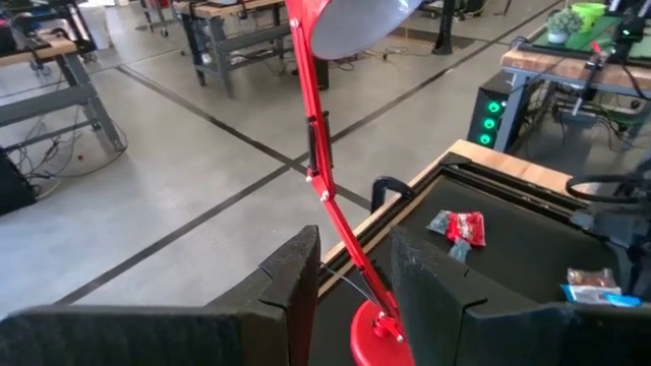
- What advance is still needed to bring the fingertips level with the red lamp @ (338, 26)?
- 22.0 centimetres
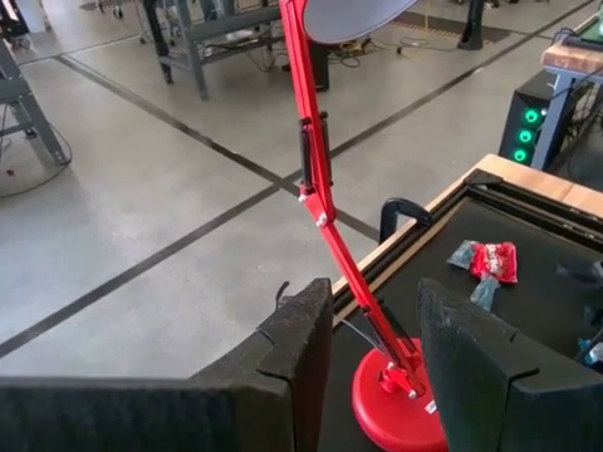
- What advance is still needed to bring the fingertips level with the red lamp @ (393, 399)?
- 28.6 centimetres
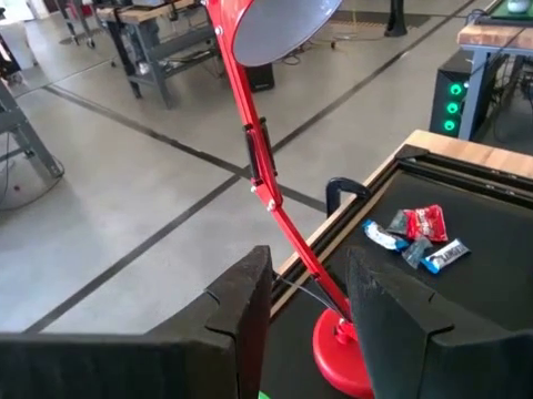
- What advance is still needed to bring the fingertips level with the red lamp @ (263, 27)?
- 23.9 centimetres
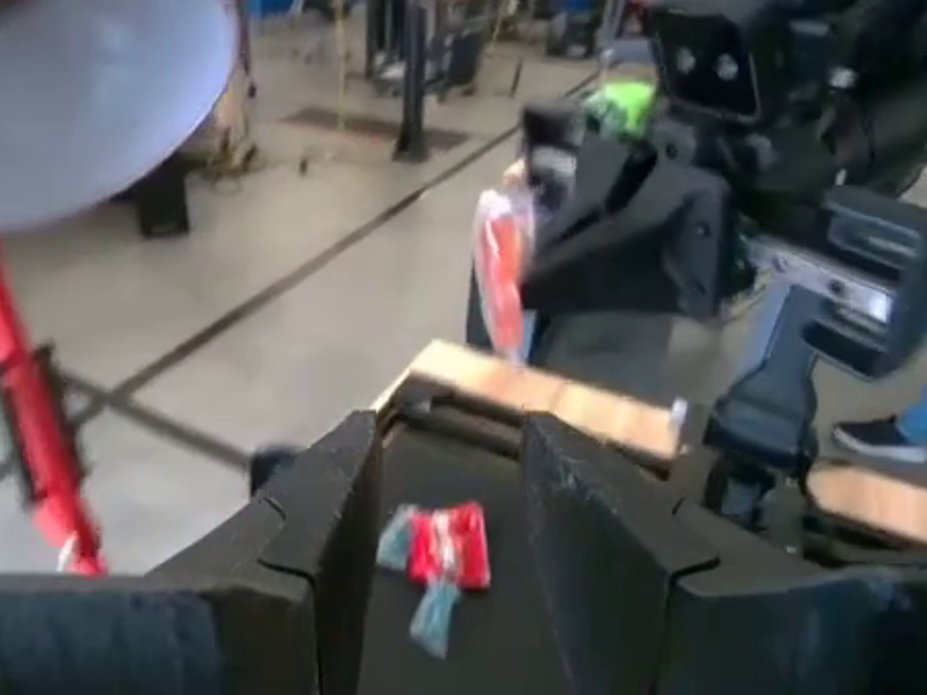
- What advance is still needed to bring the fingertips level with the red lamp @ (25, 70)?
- 12.1 centimetres
